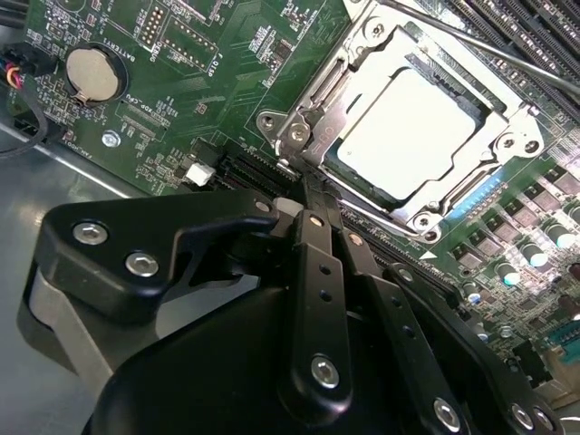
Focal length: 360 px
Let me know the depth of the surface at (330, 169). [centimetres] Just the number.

15.5

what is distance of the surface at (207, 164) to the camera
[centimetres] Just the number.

14.1

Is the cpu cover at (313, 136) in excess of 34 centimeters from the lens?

Nope.

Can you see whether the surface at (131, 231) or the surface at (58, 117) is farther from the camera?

surface at (58, 117)

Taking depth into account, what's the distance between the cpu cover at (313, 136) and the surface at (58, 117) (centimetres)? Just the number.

11.0

